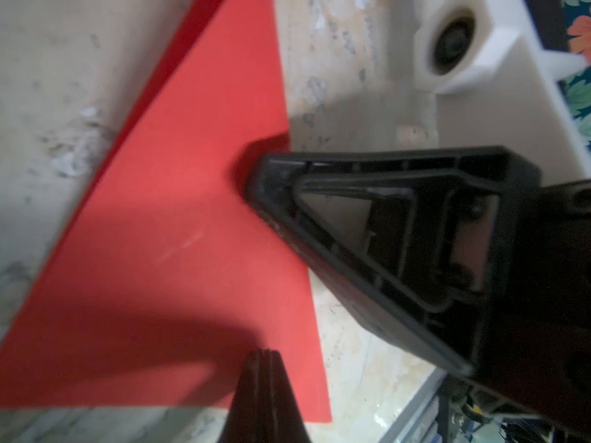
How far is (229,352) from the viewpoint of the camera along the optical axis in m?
0.090

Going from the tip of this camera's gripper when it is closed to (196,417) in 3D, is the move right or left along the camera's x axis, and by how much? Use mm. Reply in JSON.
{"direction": "left", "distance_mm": 25}

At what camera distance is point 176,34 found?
6.7 cm

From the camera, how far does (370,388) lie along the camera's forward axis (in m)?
0.174

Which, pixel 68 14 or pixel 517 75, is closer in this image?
pixel 68 14

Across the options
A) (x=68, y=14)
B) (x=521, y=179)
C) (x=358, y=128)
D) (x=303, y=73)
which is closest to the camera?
(x=68, y=14)

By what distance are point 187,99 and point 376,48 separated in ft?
0.371

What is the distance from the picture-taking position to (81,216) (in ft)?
0.186

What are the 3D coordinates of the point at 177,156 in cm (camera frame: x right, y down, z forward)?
(-3.5, -1.8, 7.0)

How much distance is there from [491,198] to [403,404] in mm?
201

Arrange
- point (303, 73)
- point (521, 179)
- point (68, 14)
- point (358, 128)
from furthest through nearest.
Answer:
point (358, 128) → point (303, 73) → point (521, 179) → point (68, 14)

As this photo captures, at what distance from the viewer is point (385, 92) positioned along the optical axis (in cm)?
14.6

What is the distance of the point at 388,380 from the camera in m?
0.192

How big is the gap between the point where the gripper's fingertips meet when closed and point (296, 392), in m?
0.038

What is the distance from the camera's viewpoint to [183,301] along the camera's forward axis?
77mm

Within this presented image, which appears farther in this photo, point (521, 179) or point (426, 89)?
point (426, 89)

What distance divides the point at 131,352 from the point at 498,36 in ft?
0.508

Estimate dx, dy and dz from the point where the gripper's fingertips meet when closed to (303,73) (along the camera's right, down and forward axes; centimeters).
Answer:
(1.4, -10.9, 1.0)

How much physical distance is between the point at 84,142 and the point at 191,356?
2.70 inches

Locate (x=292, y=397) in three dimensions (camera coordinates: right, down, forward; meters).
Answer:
(-0.001, 0.046, 0.070)

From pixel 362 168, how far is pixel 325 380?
10.9cm

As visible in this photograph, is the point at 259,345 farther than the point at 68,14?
Yes

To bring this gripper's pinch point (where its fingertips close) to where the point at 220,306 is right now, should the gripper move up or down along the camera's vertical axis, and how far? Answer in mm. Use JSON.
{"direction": "up", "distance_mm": 22}

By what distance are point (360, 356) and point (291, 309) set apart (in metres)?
0.077

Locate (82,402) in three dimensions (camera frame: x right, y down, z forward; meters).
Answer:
(-0.058, 0.047, 0.061)

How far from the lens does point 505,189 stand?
0.082m

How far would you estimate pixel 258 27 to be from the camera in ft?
0.277
